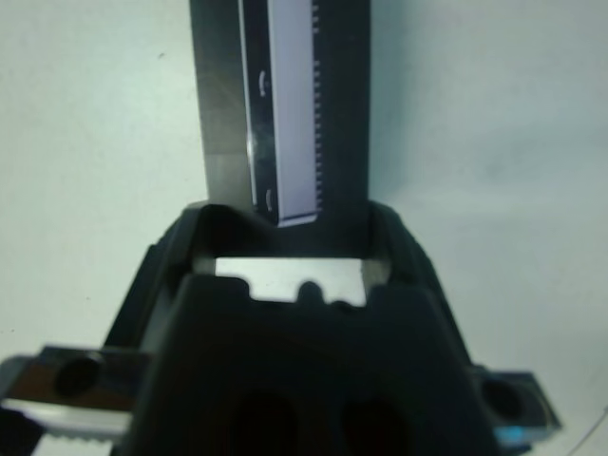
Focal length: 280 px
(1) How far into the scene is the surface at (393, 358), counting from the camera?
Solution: 47 mm.
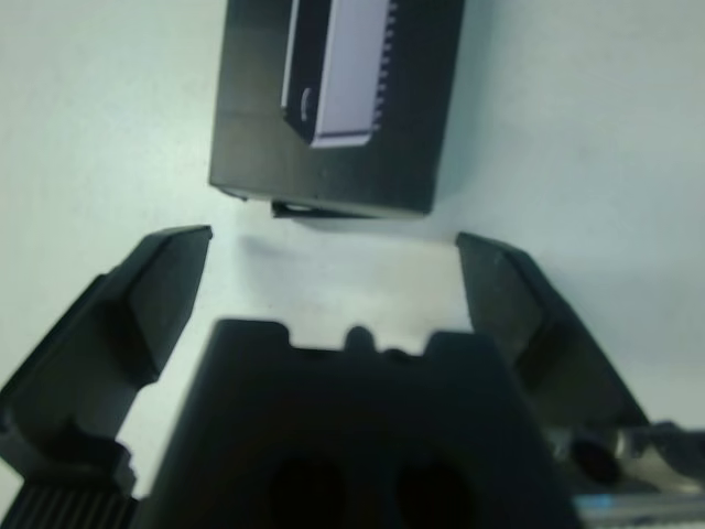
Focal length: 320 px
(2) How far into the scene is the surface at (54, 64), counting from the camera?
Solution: 139 mm.
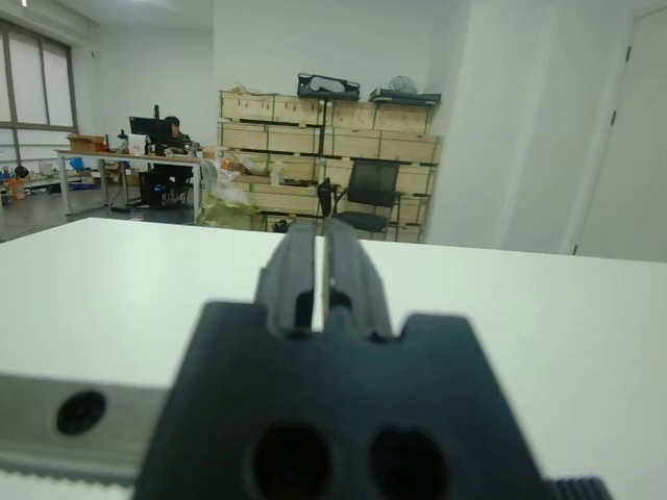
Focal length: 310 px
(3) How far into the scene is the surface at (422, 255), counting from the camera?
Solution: 560 mm.
